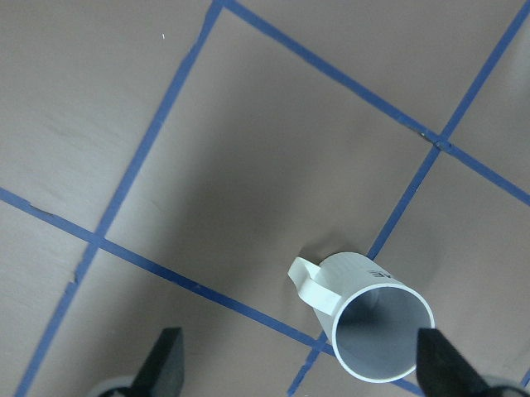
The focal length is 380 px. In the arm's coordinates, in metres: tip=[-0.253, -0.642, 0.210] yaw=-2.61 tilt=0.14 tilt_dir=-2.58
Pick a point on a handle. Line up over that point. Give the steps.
Handle: at (313, 294)
Going straight down, the gripper lands at: (251, 236)
Gap right in the picture ≈ 0.040 m
Gap up in the picture ≈ -0.032 m
Picture right, in the arm's axes = (cos(yaw), sin(yaw)) = (cos(-2.61), sin(-2.61)) = (-0.862, -0.507)
Picture up, in the arm's axes = (-sin(yaw), cos(yaw)) = (0.507, -0.862)
Move = gap right × picture right + gap up × picture up = 0.040 × (-0.862, -0.507) + (-0.032) × (0.507, -0.862) = (-0.051, 0.007) m
Target = tip + move = (-0.253, -0.642) + (-0.051, 0.007) = (-0.304, -0.635) m
Length of the move = √((-0.051)² + 0.007²) = 0.051 m
Lined up before moving (within 0.02 m)? 0.051 ≥ 0.02, so no
